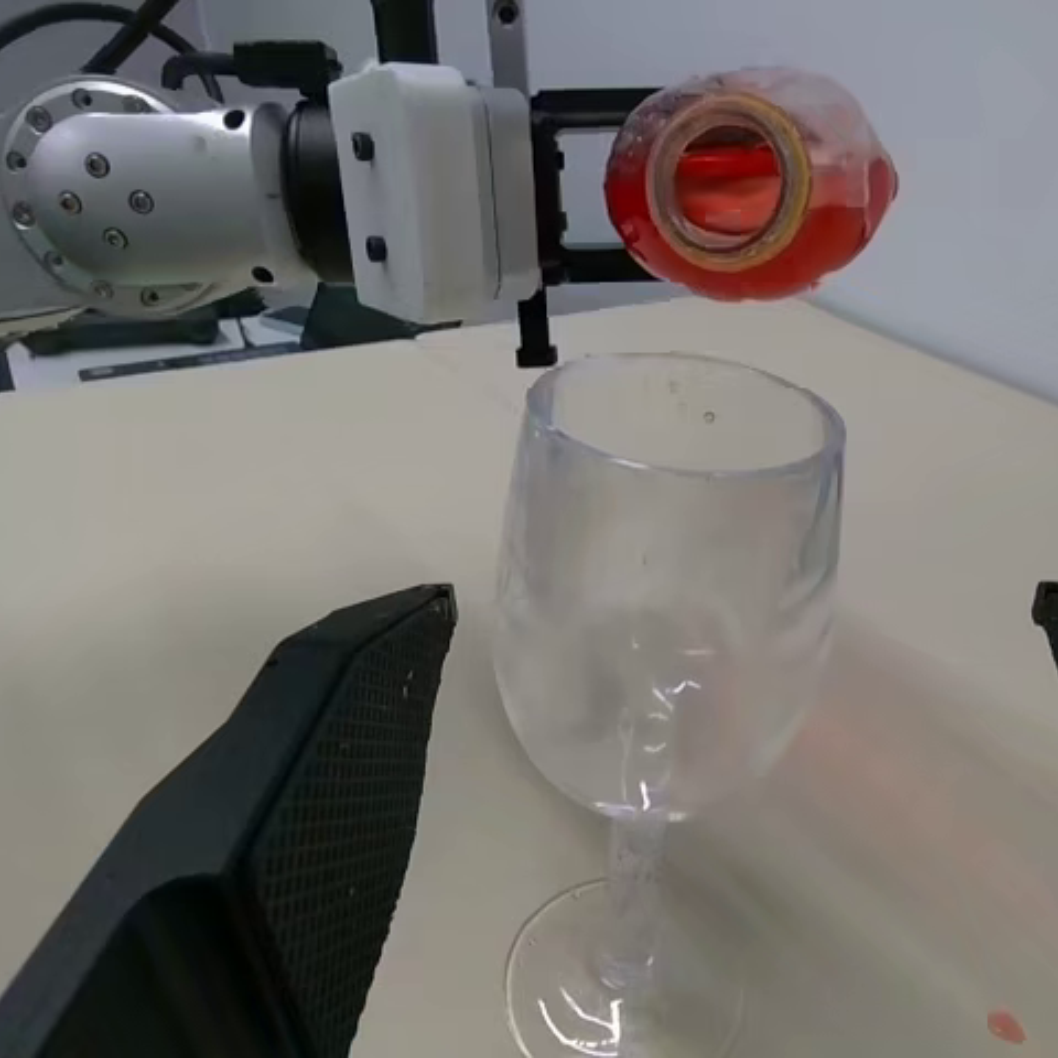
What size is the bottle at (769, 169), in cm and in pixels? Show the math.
Physical size ≈ 6.0 cm
Edge pixels: (631, 250), (865, 114)
Size in pixels = sqrt((865 - 631)^2 + (250 - 114)^2) = 271 px
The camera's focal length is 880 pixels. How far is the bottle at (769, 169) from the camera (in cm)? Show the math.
Depth = focal length * physical size / size in pixels = 880 * 6.0 / 271 = 19.5 cm
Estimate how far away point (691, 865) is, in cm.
28.5
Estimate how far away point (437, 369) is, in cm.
63.7
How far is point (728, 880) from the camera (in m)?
0.281
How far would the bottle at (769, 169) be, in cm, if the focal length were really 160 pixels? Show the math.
Depth = focal length * physical size / size in pixels = 160 * 6.0 / 271 = 3.5 cm
